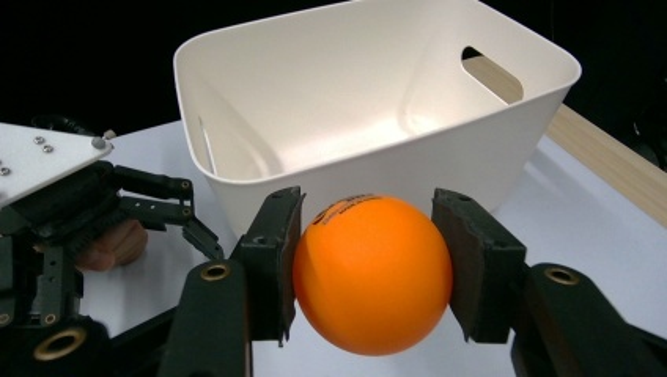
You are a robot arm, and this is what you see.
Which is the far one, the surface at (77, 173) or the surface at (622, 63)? the surface at (622, 63)
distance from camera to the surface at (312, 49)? about 12.6 in
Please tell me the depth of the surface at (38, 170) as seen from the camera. about 7.3 in
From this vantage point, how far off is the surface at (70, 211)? about 8.6 in
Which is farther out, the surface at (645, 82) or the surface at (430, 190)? the surface at (645, 82)
